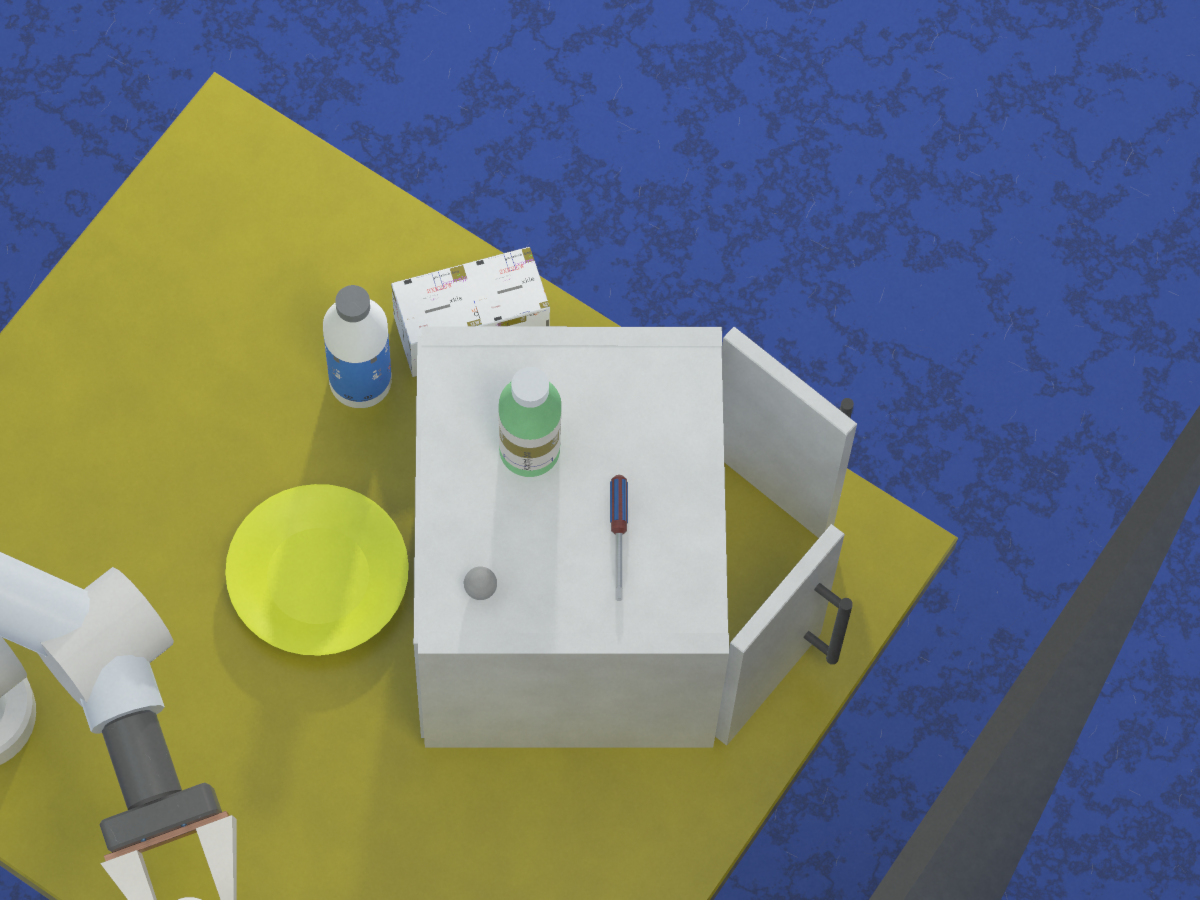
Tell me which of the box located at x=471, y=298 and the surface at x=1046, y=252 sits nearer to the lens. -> the box located at x=471, y=298
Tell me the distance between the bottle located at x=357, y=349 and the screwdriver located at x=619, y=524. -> 34cm
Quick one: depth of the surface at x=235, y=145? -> 336cm
